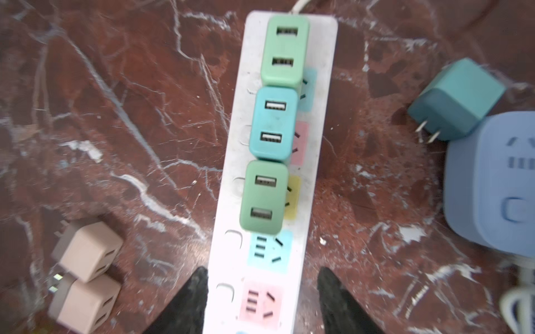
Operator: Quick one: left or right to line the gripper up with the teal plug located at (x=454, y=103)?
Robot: right
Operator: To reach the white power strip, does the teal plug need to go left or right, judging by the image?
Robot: left
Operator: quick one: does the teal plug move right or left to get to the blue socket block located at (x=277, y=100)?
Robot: left
